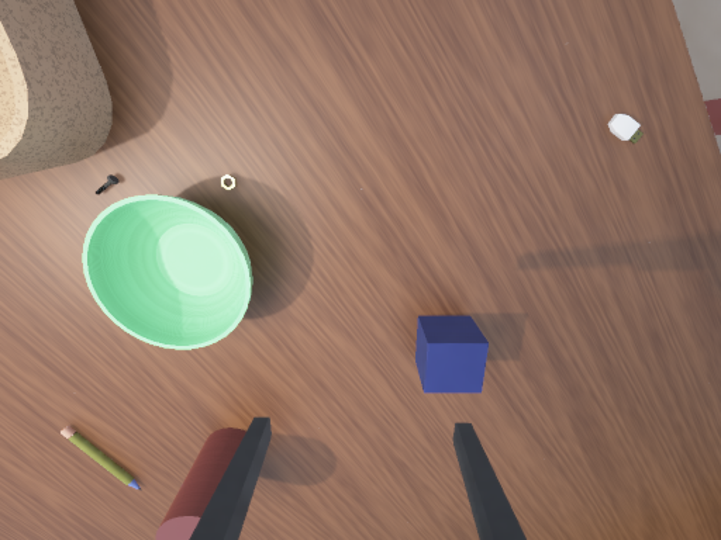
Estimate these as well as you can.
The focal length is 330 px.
How should I move — left/right, up/down — so the gripper aims at the plug? [mm] A rough figure will do. Reply in plain English.

Go 178 millimeters right and 111 millimeters up.

TCP to the bolt, side/vertical/depth components? [mm] A rough figure will do. Reply in plain English.

Looks like 184 millimeters left, 75 millimeters up and 144 millimeters forward.

How long is a straight line from the fingertips to the cylinder? [mm] A rough figure will do. Reply in plain English.

The fingertips are 220 millimeters from the cylinder.

Is the bowl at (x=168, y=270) right of the gripper or left of it? Reply in plain English.

Easy: left.

